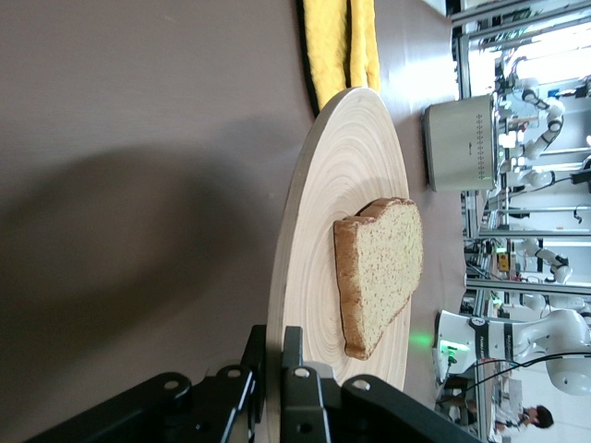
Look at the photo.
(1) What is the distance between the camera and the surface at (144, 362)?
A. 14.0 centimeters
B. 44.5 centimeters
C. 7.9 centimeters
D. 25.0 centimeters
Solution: D
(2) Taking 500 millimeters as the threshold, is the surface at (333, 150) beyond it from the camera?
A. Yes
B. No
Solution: B
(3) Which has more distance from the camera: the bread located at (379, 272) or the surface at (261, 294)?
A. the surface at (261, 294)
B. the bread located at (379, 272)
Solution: A
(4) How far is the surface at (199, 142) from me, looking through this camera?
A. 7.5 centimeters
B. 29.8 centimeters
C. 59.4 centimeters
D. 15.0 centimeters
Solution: B
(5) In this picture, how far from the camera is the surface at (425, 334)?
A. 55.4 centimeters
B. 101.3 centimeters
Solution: B
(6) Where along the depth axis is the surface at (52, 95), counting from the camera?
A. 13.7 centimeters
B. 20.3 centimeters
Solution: B
